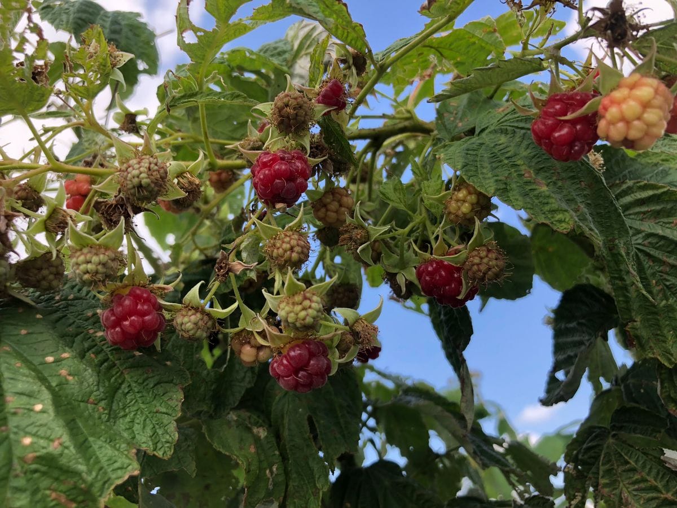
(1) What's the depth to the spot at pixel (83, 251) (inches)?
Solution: The camera is 10.3 in from the spot at pixel (83, 251).
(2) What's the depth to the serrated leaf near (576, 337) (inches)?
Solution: The camera is 13.9 in from the serrated leaf near (576, 337).
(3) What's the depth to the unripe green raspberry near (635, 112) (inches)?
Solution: The camera is 9.1 in from the unripe green raspberry near (635, 112).
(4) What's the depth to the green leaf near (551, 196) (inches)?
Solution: The camera is 10.7 in from the green leaf near (551, 196).
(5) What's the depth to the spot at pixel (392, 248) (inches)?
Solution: The camera is 11.9 in from the spot at pixel (392, 248).
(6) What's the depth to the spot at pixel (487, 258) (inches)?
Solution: The camera is 11.1 in from the spot at pixel (487, 258).
